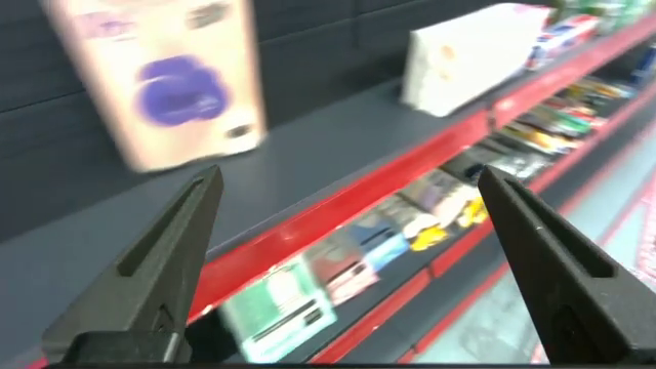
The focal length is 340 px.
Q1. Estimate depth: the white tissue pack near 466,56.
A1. 402 mm

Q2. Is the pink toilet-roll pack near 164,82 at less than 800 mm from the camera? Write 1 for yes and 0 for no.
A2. 1

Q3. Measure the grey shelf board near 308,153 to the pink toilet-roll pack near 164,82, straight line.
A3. 171 mm

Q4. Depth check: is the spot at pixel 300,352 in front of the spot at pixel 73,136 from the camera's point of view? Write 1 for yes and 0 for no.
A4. 0

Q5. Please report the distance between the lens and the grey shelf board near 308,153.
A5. 411 mm

